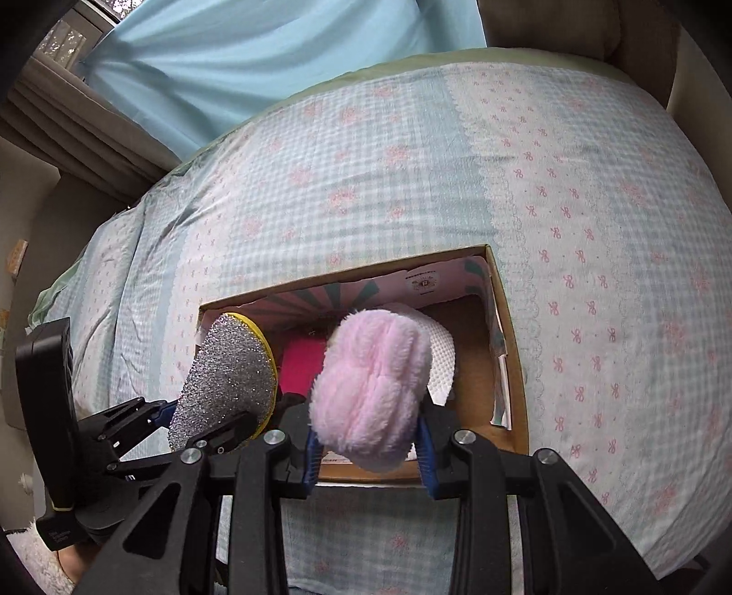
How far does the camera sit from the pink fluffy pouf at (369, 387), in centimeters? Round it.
About 9 centimeters.
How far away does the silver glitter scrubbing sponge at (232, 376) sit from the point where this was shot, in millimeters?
About 161 millimeters.
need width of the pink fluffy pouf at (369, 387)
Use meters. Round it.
About 0.04 meters.
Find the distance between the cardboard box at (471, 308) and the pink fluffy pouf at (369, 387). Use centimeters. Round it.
About 22 centimeters.
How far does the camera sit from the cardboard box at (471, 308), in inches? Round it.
About 11 inches.
